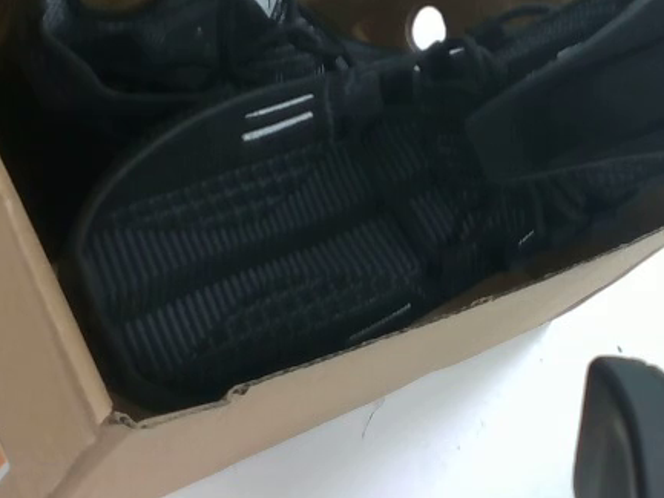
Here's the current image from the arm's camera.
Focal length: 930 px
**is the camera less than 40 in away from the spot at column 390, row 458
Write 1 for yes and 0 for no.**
1

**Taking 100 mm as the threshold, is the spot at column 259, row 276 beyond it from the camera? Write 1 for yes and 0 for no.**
1

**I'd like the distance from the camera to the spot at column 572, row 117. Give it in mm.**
270

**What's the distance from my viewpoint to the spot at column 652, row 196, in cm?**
38.6

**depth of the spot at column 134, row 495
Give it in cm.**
29.5

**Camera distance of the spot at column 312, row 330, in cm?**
27.6

